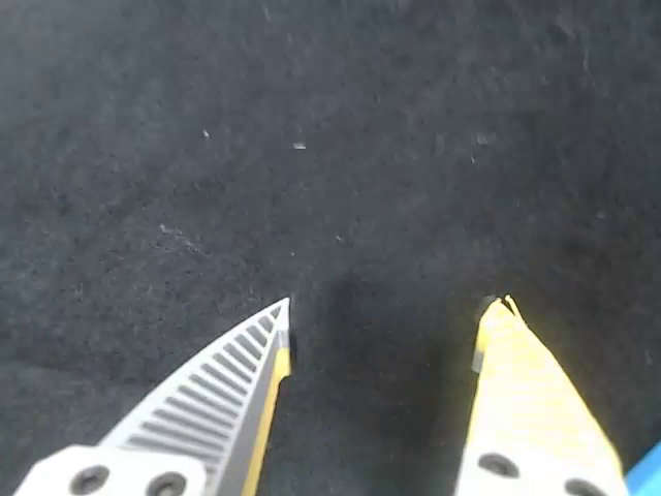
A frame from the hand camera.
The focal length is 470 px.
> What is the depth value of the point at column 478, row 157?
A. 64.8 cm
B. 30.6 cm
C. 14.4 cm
C. 14.4 cm
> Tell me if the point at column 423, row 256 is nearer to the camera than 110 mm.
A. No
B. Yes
A. No
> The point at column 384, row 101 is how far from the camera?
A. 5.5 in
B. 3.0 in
A. 5.5 in
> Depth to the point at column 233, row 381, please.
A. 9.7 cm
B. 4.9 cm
A. 9.7 cm
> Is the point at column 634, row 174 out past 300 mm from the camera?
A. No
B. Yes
A. No
